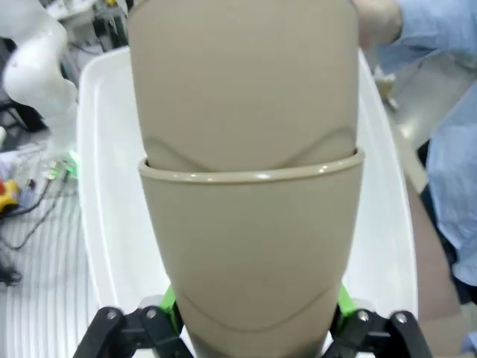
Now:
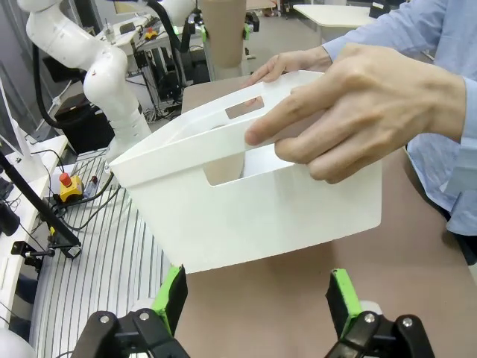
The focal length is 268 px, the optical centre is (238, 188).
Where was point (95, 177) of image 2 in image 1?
[32, 180]
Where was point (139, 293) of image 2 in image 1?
hidden
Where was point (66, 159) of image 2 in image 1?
[18, 138]
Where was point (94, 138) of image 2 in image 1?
hidden
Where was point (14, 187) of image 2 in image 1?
out of view
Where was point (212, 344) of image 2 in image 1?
out of view
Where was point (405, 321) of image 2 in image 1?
on the gripper
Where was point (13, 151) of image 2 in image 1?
out of view
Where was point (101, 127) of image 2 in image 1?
hidden
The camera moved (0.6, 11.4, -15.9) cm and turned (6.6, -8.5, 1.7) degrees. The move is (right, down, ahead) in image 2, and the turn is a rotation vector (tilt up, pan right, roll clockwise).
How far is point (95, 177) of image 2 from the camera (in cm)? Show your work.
In image 1: (32, 180)
Lens distortion: too large to triangulate
Estimated depth ≈ 87.3 cm
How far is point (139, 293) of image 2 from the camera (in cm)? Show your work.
In image 1: hidden, so can't triangulate
Estimated depth ≈ 60.7 cm
